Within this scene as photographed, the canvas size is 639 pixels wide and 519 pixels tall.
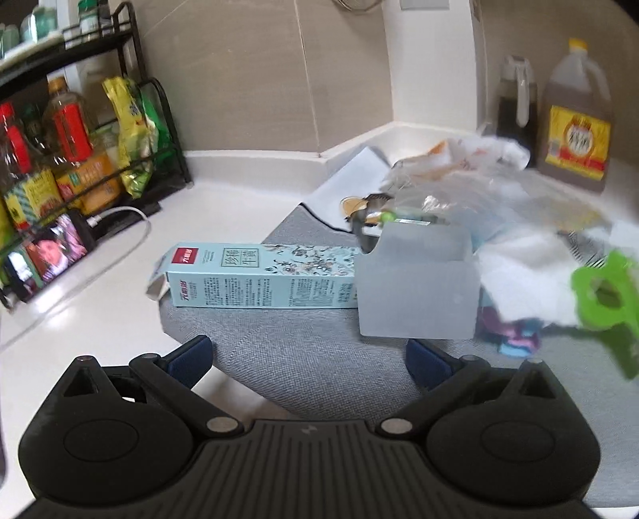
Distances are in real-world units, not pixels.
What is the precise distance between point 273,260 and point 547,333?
0.623ft

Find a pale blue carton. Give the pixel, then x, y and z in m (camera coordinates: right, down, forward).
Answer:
[260,282], at (-0.031, 0.009, 0.178)

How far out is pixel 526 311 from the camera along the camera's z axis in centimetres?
13.3

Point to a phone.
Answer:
(48, 252)

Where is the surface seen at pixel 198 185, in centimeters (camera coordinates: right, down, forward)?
(-20.3, -14.6, 49.3)

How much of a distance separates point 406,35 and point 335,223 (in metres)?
0.345

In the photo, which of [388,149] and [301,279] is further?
[388,149]

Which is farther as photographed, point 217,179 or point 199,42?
point 217,179

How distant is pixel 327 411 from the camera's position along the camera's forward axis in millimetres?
134

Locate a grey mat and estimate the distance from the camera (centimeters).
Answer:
[312,359], 15.5 centimeters

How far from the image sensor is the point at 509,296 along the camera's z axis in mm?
139

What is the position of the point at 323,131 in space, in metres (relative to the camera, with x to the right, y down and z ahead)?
(0.014, -0.160, 0.327)

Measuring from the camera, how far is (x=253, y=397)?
0.539 ft

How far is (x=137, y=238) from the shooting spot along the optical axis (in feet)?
1.211

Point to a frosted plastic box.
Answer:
(417, 292)

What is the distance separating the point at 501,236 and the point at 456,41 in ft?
1.158

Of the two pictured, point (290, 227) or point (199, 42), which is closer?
point (290, 227)

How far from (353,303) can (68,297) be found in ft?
1.141

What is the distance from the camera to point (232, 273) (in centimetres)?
17.3

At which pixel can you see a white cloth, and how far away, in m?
[523, 276], 0.142 m

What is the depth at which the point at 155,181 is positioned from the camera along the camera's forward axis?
0.455 meters

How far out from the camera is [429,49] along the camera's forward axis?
33.9cm
